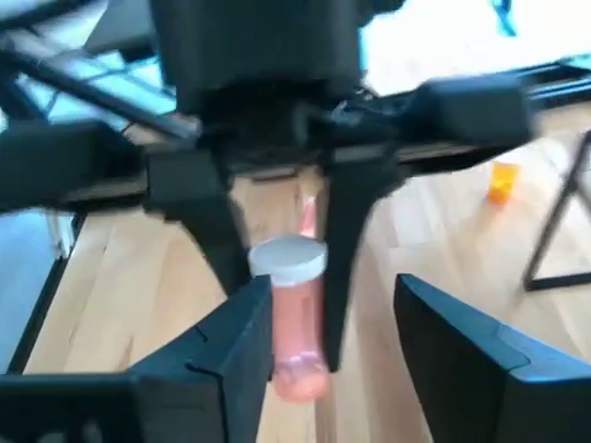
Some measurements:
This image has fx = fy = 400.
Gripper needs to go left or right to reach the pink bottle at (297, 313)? left
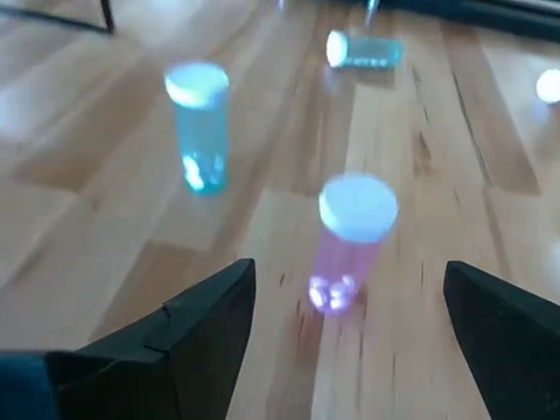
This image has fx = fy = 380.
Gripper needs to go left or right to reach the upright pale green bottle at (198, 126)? left
